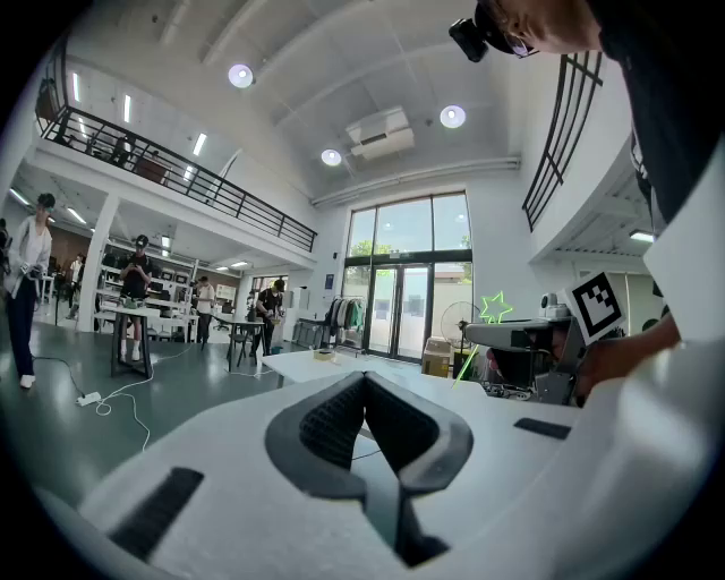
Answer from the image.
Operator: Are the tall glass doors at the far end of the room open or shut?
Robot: The tall glass doors look shut.
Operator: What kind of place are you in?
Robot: You are in a large, bright indoor workspace with a high ceiling and a railed upper level.
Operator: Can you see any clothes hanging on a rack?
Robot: Yes, near the far wall.
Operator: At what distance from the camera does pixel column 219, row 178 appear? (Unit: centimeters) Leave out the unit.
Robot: 288
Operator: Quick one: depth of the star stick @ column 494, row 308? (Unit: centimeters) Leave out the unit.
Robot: 300
